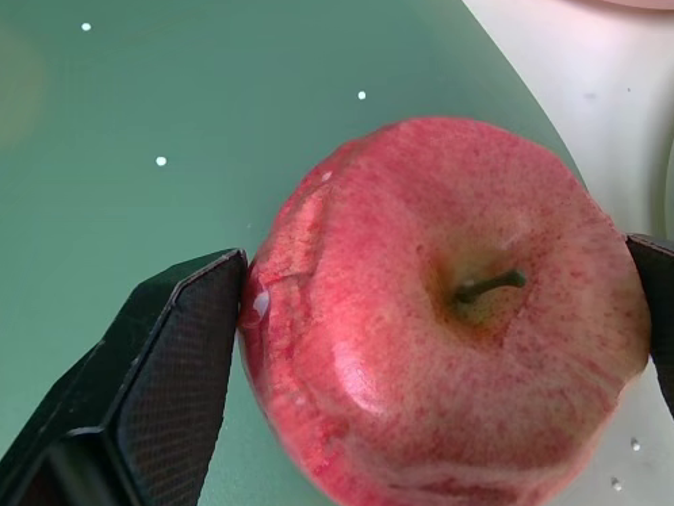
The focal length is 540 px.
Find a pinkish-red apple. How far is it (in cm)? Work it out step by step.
Pixel: (448, 325)
Edge pixels: (311, 171), (569, 481)
Span in the image = √((569 - 311)² + (481 - 171)²) = 403 px
True span ≈ 6.2 cm
Depth = focal length × true span / span in the image = 540 × 6.2 / 403 = 8.3 cm
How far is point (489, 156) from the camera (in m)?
0.095
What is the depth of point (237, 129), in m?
0.164
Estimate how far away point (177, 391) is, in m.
0.069
